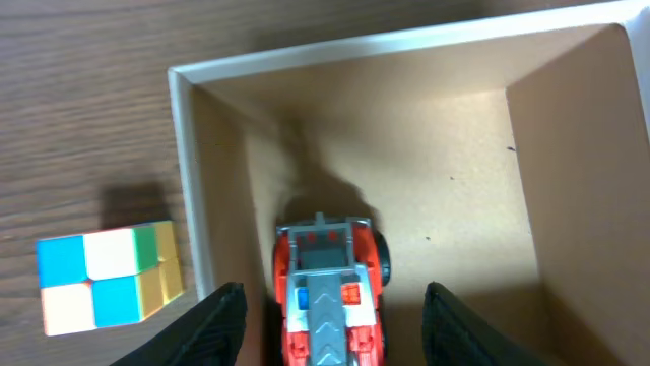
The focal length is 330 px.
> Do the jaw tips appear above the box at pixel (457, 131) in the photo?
No.
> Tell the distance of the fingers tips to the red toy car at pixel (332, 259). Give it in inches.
That's about 2.5 in.
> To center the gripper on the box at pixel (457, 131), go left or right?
Hmm, right.
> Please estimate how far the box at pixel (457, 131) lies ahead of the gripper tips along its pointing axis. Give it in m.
Roughly 0.145 m.
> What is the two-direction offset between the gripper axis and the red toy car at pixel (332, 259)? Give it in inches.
Aligning the claw with the red toy car at pixel (332, 259) in the gripper's own frame takes 0.1 in to the right and 1.2 in down.
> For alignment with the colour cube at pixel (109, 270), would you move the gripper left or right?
The answer is left.
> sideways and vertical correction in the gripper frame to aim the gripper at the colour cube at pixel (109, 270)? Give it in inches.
To line the gripper up with the colour cube at pixel (109, 270) in its own frame, it should move 4.4 in to the left and 1.7 in down.
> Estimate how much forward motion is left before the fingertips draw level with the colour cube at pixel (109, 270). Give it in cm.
The colour cube at pixel (109, 270) is 6.1 cm ahead.
